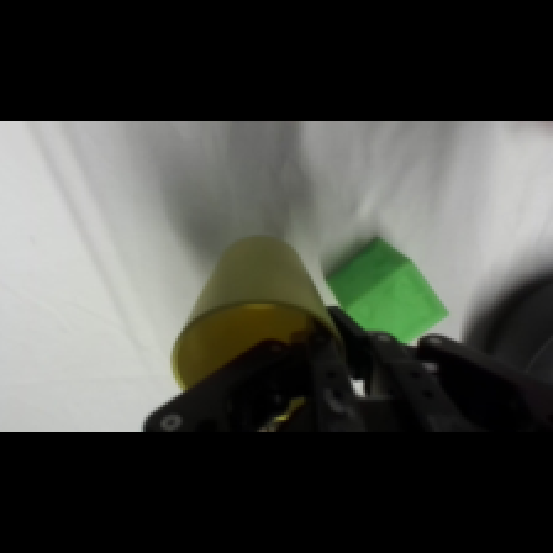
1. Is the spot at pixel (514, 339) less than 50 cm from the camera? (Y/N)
Y
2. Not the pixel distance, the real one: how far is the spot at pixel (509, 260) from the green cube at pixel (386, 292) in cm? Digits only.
14.0
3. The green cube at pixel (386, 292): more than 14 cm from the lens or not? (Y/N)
Y
